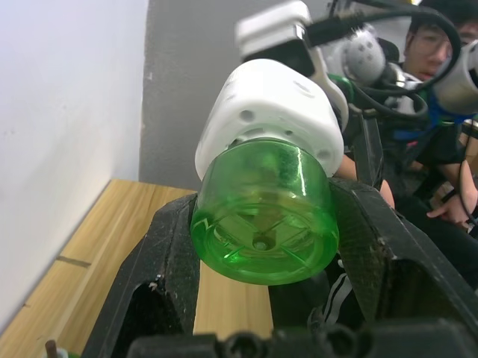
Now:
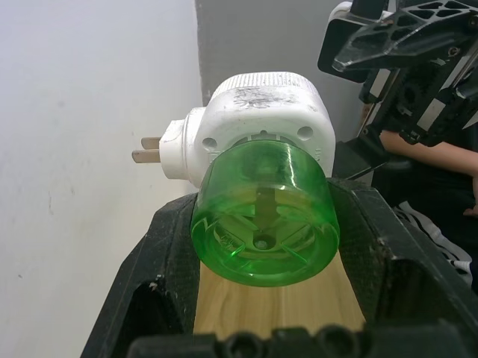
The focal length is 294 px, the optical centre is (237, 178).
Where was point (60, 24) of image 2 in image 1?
out of view
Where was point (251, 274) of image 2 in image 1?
moved
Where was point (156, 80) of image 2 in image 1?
[99, 54]
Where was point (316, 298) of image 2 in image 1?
[227, 287]
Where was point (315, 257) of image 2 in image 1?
on the gripper
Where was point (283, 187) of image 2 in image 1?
moved
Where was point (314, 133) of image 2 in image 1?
moved
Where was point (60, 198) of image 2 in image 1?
out of view
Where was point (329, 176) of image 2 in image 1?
on the gripper
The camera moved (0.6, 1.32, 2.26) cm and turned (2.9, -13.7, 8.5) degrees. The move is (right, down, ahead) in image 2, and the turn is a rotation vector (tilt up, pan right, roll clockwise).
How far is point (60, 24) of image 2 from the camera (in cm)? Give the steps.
Same point in image 1: out of view, so can't triangulate
Depth by eye ≈ 23.3 cm
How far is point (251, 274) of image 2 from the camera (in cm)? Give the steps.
Same point in image 1: it moved, so can't triangulate
Depth by eye ≈ 8.9 cm
